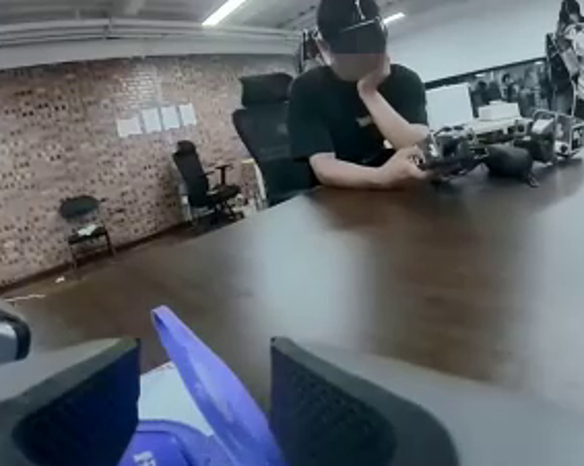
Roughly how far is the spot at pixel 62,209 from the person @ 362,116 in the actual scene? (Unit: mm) about 3208 mm
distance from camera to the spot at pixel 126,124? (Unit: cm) about 324.7 cm
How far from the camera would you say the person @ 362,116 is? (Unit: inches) about 37.1 in
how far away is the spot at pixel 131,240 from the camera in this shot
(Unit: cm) about 345.7 cm
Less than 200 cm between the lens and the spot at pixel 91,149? no
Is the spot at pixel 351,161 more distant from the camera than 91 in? no
